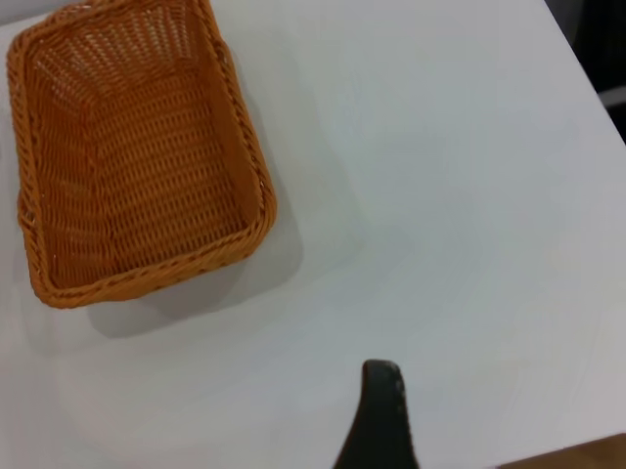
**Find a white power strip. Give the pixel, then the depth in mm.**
Not in this picture.

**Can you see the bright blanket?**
No.

**Locate the brown basket and estimate the distance from the camera (mm).**
(137, 166), 594 millimetres

**Please report the distance between the lens and point (485, 132).**
553 millimetres.

